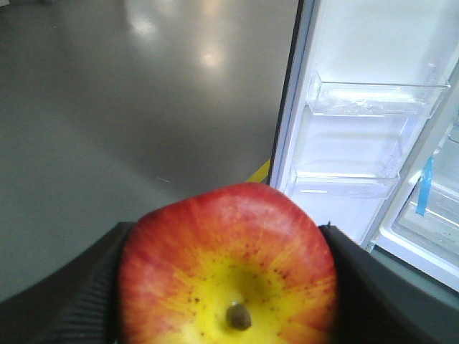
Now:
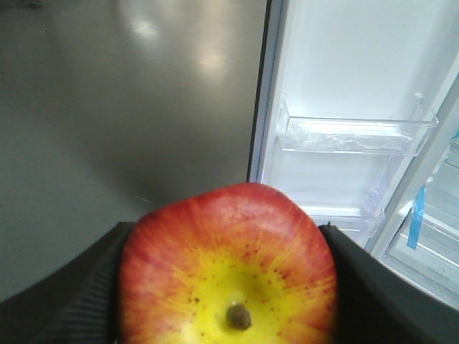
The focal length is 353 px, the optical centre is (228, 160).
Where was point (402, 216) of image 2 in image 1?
[412, 185]
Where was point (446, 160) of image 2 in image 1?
[449, 137]
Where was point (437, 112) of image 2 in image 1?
[448, 78]
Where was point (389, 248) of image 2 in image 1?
[399, 217]
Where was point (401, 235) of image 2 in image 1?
[410, 203]
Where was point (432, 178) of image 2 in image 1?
[438, 151]
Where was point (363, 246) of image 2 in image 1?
[377, 212]
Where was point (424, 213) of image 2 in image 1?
[432, 181]
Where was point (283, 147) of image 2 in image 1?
[314, 112]
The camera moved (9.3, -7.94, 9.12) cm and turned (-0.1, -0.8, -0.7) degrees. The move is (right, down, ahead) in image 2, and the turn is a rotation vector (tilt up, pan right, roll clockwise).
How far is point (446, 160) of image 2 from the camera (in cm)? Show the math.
Match in image 1: (449, 137)
Lens distortion: small
With the camera's turn undone = (449, 137) rotated by (0.1, 0.8, 0.7) degrees = (456, 139)
Parallax in y = 139 − 160 = -21 px
Pixels from centre = 139 − 160 = -21 px
Depth = (focal length × move down − pixels from centre × move ahead) ÷ parallax = (353 × (-7.94) − (-21) × 9.12) ÷ (-21) = (-2802.82 − (-191.52)) ÷ (-21) = -2611.3 ÷ (-21) = 124.3 cm
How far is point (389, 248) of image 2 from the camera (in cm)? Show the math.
Match in image 1: (399, 217)
Lens distortion: small
With the camera's turn undone = (399, 217) rotated by (0.1, 0.8, 0.7) degrees = (404, 219)
Parallax in y = 219 − 248 = -29 px
Pixels from centre = 219 − 160 = 59 px
Depth = (focal length × move down − pixels from centre × move ahead) ÷ parallax = (353 × (-7.94) − 59 × 9.12) ÷ (-29) = (-2802.82 − 538.08) ÷ (-29) = -3340.9 ÷ (-29) = 115.2 cm
